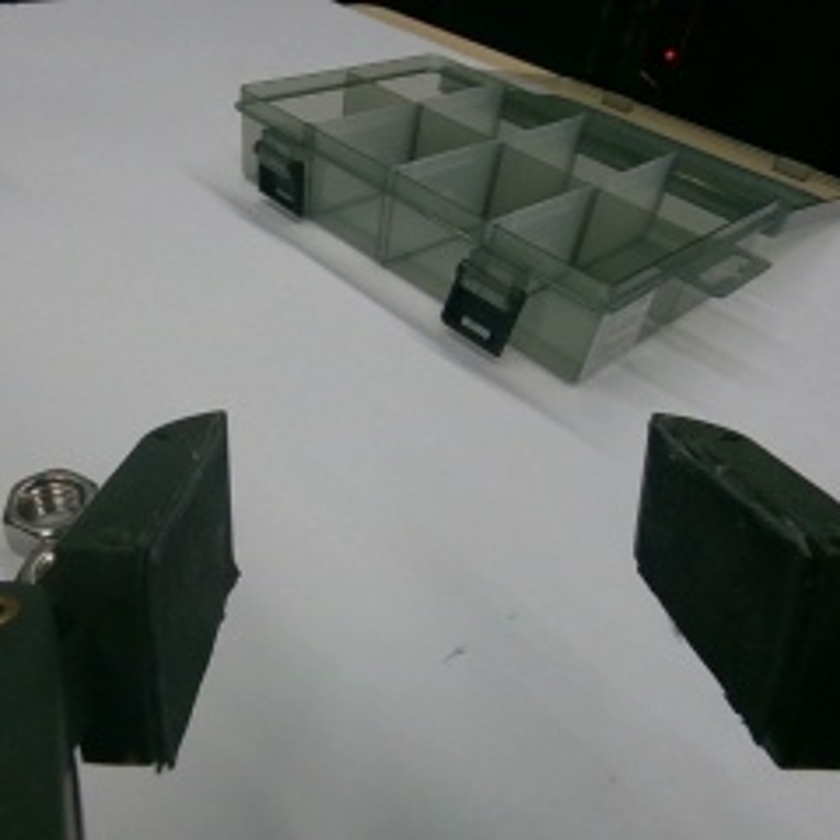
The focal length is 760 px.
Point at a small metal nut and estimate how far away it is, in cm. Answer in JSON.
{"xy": [47, 498], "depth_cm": 18.3}
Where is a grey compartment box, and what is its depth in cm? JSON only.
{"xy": [558, 218], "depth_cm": 28.6}
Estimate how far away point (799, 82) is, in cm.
152.6
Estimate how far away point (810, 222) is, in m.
0.387
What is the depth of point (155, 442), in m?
0.090
